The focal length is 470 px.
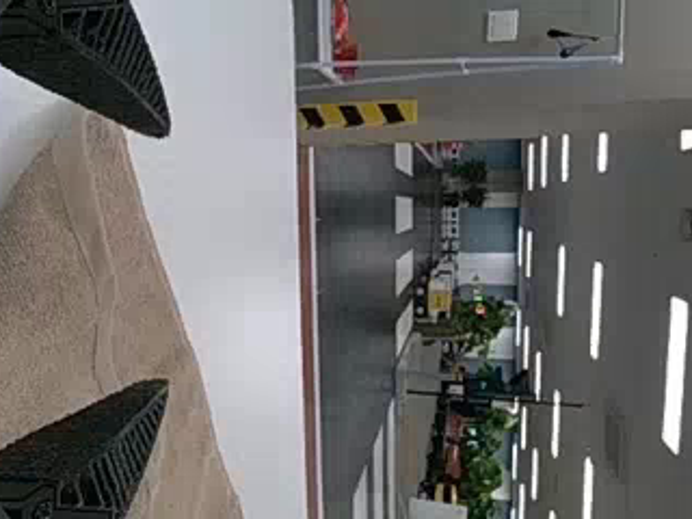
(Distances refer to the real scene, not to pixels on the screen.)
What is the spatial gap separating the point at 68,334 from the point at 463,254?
9.351m

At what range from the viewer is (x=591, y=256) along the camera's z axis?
21.452ft

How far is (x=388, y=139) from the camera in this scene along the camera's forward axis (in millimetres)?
2735

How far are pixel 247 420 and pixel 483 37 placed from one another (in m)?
2.017

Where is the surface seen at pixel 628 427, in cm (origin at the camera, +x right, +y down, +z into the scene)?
(303.2, 180.2, 492.0)

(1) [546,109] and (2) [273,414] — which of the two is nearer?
(2) [273,414]

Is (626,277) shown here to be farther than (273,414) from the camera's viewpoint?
Yes

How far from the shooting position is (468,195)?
913.7 centimetres

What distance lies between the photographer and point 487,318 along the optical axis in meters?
8.988

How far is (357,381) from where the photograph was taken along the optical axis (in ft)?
15.188

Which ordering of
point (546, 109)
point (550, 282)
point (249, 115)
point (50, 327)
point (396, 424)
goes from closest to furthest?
point (50, 327)
point (249, 115)
point (546, 109)
point (396, 424)
point (550, 282)

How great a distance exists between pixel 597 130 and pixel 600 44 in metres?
0.720

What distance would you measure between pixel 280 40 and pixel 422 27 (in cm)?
173.1

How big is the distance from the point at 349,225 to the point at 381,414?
9.141 ft

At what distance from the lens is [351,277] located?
14.254ft

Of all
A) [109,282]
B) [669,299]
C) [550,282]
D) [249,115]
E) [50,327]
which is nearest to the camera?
[50,327]

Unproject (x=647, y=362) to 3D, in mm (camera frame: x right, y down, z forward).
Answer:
(2921, 996, 4430)

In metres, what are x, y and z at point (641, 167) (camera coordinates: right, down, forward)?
(3.030, -0.943, 4.693)

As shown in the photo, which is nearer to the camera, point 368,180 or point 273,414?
point 273,414

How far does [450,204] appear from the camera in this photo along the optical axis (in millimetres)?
9244

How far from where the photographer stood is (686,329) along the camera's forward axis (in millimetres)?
3637

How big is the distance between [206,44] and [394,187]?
20.865 feet

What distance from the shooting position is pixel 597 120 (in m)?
2.201
